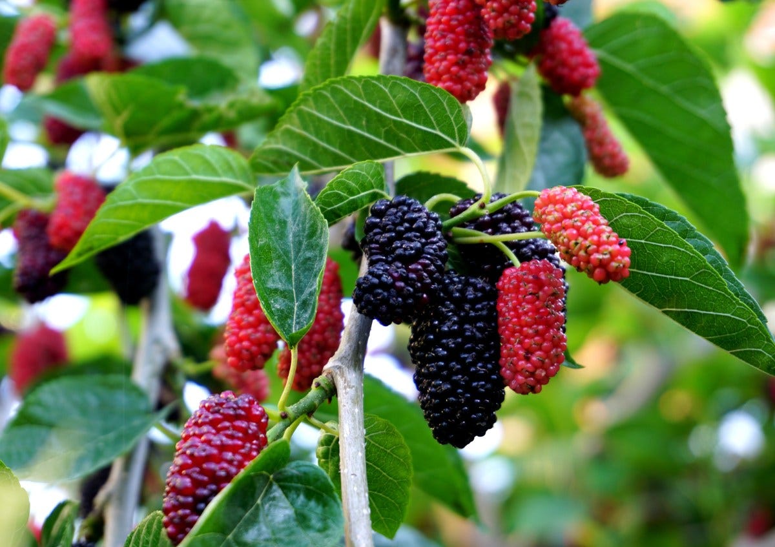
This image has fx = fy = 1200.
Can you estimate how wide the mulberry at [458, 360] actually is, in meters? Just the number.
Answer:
0.013
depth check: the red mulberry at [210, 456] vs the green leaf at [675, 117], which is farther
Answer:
green leaf
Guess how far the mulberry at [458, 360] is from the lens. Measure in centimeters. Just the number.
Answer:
18.9
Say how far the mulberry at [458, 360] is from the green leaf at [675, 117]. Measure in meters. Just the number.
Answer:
0.110
